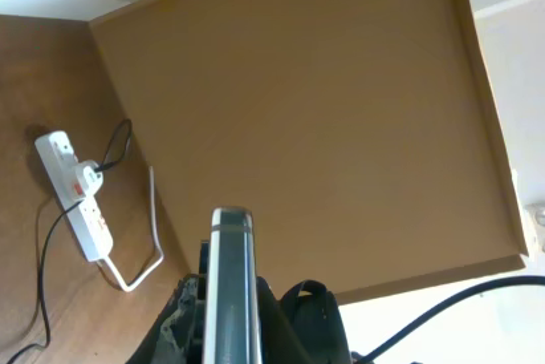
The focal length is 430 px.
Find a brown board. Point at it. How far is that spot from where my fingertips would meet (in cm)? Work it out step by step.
Where the fingertips would meet: pixel (228, 298), depth ≈ 9.5 cm
Brown board: pixel (297, 67), depth ≈ 94.1 cm
Ahead = object depth - fingertip depth = 94.1 - 9.5 = 84.6 cm
Right of the fingertips ≈ 14.3 cm
Down from the fingertips ≈ -20.5 cm
Straight-line distance = √(ahead² + right² + down²) = √(84.6² + 14.3² + (-20.5)²) = 88.2 cm
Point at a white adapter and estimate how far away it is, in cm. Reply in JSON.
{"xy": [76, 178], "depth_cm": 61.9}
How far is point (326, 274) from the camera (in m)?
1.052
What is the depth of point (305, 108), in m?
0.960
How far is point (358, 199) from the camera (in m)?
0.996
